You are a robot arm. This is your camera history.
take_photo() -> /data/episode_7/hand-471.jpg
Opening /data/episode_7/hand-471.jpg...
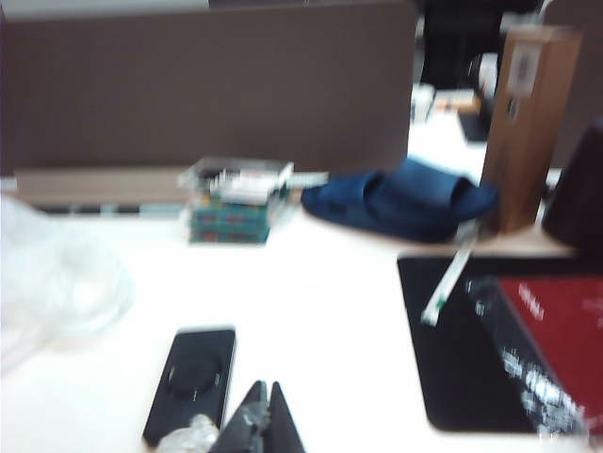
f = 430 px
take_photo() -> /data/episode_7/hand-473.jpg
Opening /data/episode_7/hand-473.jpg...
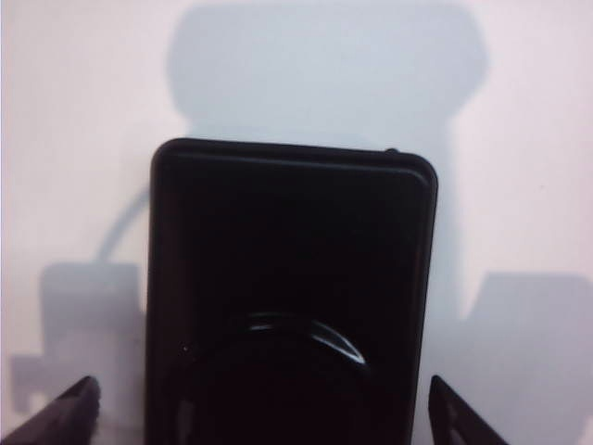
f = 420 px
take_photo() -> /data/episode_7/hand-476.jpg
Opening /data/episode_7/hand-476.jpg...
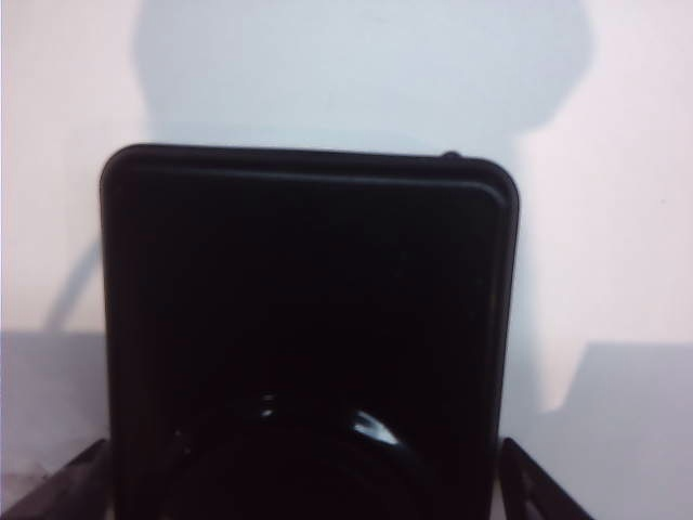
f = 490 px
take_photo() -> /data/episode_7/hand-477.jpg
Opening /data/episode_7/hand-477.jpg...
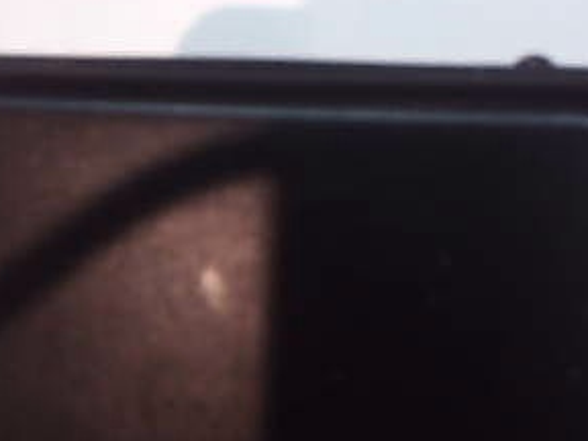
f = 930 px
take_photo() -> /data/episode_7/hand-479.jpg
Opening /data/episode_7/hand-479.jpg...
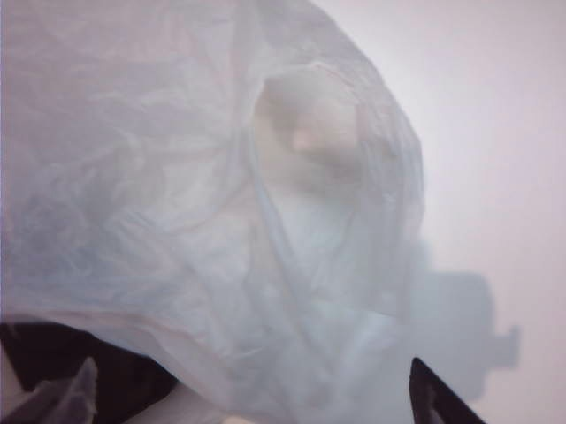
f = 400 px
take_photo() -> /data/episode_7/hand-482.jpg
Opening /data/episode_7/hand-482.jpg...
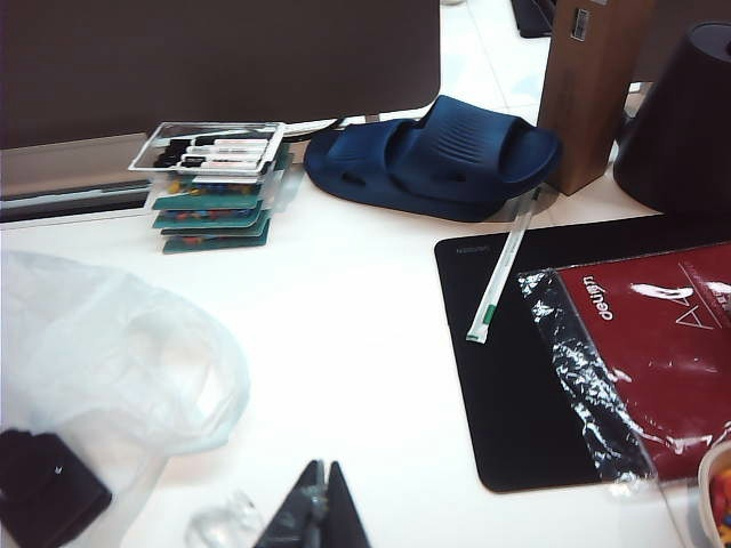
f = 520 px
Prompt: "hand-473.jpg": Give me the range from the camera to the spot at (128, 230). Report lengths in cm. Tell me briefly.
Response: Estimated at 12.1 cm.

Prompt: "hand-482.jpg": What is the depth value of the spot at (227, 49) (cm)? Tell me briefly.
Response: Around 67.5 cm.

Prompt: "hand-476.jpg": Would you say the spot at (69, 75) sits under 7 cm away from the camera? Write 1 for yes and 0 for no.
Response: 0

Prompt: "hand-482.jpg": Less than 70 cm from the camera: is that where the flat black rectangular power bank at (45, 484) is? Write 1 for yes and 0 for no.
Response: 1

